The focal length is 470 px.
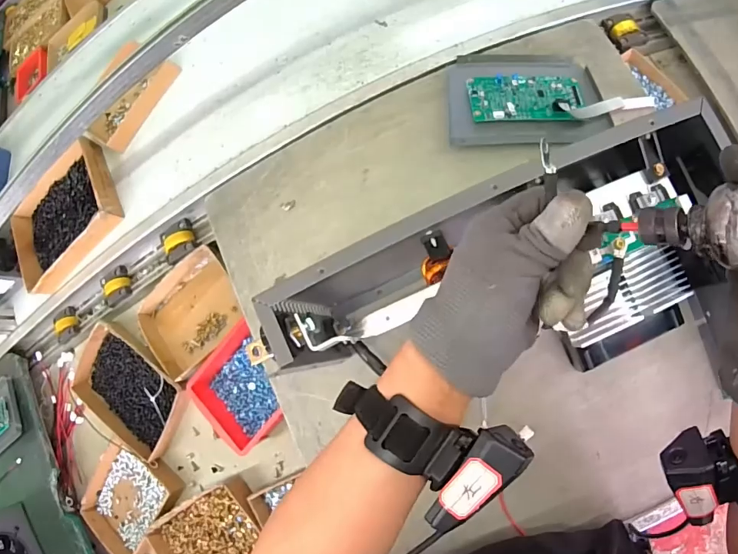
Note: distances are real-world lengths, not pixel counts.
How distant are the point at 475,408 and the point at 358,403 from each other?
11.03 inches

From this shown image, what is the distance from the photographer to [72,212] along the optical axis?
694 millimetres

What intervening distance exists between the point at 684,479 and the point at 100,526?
921 millimetres

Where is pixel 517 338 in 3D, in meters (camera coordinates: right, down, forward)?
(0.083, 0.032, 0.253)

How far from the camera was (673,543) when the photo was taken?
1.441 ft

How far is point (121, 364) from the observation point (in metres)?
0.732

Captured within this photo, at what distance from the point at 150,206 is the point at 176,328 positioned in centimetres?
20.2

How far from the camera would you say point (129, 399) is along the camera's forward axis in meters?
0.719

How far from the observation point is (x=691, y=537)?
0.438 m

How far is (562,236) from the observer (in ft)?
0.731

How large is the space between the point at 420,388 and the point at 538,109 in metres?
0.401

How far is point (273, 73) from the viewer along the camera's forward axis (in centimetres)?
65.0

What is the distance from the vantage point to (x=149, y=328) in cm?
72.3

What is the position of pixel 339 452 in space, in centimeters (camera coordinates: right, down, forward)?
(-1.7, 10.0, 25.8)

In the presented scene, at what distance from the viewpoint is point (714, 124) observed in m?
0.308

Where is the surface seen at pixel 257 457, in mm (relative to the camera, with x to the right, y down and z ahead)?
(-172, 273, 673)
